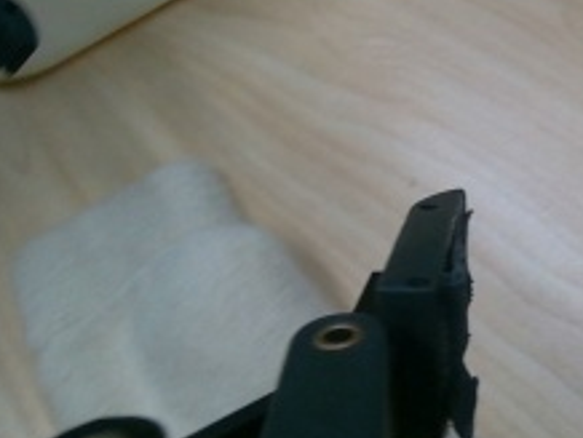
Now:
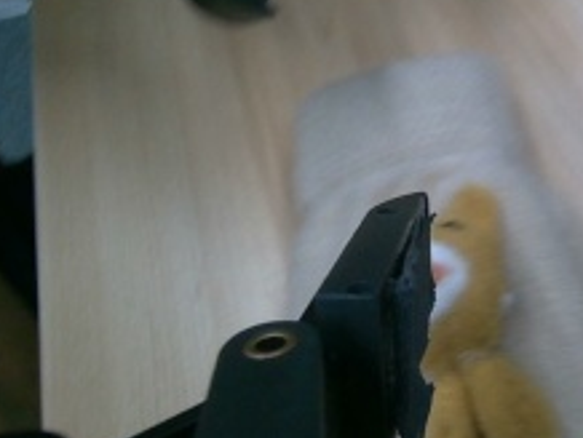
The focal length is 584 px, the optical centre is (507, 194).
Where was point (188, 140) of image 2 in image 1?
out of view
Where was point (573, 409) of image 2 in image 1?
hidden
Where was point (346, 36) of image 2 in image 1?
[48, 163]
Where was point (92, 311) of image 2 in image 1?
out of view
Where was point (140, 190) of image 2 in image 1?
out of view
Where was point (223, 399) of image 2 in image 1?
on the gripper
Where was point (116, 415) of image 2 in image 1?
out of view
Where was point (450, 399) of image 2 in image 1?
out of view
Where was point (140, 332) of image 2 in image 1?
out of view
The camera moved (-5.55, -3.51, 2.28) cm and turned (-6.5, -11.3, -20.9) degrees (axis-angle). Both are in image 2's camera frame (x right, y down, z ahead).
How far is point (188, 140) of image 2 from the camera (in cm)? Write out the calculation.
In image 1: out of view, so can't triangulate
Estimated depth ≈ 23.3 cm
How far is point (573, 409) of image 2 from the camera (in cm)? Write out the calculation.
In image 1: hidden, so can't triangulate
Estimated depth ≈ 15.2 cm
